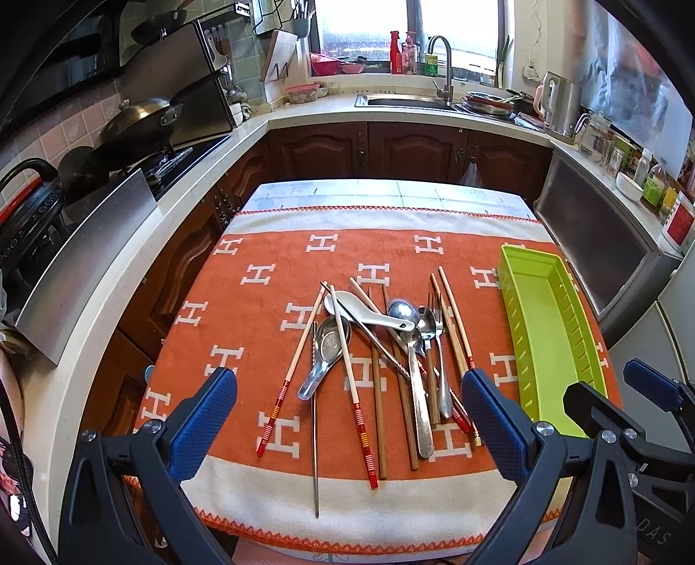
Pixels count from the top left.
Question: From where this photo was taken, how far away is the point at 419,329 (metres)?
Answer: I'd say 0.306 m.

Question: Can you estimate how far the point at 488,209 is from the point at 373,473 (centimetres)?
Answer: ~53.3 cm

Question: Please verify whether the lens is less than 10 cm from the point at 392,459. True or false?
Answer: false

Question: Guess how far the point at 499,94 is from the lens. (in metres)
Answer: 0.943 m, roughly.

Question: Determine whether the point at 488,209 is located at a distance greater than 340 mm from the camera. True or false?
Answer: true

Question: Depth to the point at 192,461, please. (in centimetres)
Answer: Maybe 6.6 cm.

